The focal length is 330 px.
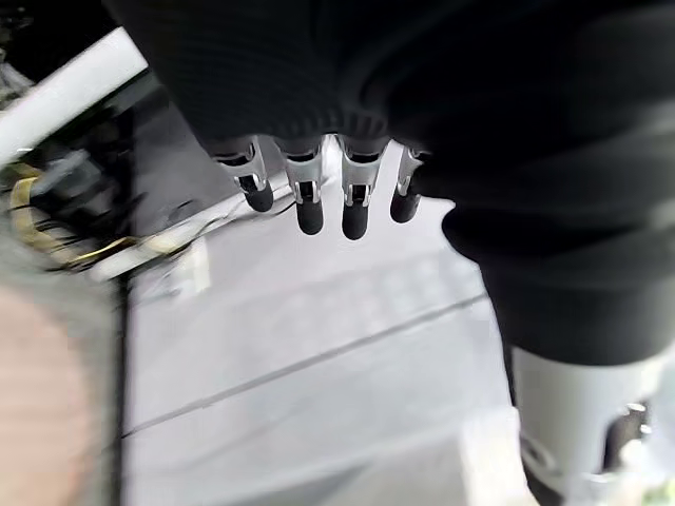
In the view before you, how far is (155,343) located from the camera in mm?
802

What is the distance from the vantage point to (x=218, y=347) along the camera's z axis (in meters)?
0.75

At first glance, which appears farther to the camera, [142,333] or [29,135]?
[142,333]

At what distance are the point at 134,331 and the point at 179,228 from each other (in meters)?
0.28

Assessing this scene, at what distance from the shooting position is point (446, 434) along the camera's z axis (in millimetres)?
577

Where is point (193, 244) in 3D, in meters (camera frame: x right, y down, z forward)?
(-0.393, -0.072, 0.858)

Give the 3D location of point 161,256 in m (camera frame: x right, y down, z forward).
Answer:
(-0.486, -0.040, 0.877)

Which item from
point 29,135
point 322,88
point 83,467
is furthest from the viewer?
point 83,467

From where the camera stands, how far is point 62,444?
0.66m

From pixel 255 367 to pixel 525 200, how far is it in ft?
2.39

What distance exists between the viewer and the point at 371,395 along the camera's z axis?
2.069 feet

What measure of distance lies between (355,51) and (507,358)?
78 mm

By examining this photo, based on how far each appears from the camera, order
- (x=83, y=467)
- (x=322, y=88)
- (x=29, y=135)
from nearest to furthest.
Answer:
(x=322, y=88)
(x=29, y=135)
(x=83, y=467)

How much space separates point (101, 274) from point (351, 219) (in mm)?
919

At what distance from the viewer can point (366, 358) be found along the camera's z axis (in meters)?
0.65

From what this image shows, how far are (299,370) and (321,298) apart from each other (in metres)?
0.16

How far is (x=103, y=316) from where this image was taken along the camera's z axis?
818 mm

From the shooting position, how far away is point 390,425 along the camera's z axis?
0.60 metres

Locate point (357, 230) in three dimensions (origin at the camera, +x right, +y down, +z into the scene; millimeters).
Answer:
(7, -23, 178)

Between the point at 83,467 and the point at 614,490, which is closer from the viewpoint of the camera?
the point at 614,490

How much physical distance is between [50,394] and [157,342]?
0.21m

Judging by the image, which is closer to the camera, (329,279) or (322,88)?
(322,88)

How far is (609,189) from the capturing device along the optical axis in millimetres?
49
